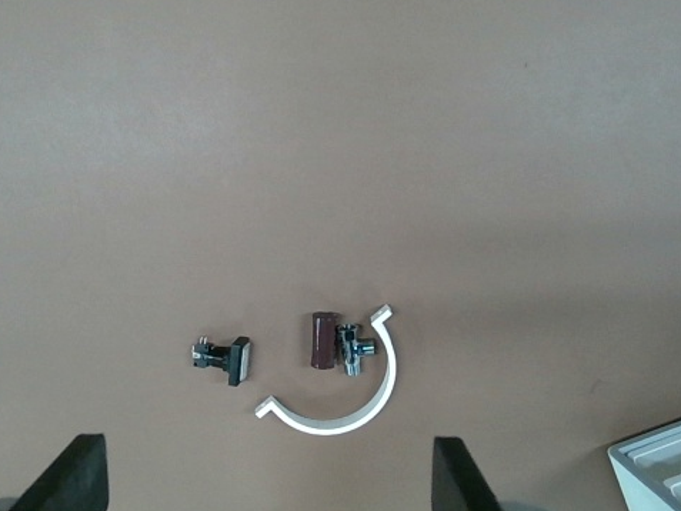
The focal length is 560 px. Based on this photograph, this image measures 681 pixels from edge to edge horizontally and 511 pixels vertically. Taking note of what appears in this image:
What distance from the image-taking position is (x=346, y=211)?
630mm

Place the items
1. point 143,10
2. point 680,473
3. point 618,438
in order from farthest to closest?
point 618,438 → point 680,473 → point 143,10

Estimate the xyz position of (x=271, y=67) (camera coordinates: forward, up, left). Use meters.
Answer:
(0.600, 0.205, 0.075)

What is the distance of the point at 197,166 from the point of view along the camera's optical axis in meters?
0.612

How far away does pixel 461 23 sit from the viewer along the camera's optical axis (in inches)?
23.80

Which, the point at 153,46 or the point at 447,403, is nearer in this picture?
the point at 153,46

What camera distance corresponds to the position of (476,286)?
0.653m

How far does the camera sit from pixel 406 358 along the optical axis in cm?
66.2

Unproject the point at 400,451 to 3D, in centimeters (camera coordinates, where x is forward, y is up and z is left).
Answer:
(68.0, -24.0, -7.3)

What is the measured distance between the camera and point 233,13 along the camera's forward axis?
588mm

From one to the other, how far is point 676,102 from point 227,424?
63.1 centimetres

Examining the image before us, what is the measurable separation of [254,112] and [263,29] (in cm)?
8.8

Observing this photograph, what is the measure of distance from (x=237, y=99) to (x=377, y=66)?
15.7 cm

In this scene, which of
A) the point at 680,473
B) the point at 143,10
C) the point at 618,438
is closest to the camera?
the point at 143,10

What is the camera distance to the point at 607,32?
2.019 feet

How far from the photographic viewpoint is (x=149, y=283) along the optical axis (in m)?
0.630

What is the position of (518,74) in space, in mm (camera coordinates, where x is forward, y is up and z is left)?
(617, 197, -194)

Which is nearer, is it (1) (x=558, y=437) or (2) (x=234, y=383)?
(2) (x=234, y=383)

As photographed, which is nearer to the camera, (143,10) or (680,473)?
(143,10)

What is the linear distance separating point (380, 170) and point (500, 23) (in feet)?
0.662

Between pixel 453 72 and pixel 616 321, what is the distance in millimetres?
348

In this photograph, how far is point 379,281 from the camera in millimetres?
645

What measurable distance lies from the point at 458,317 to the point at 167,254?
34.6cm
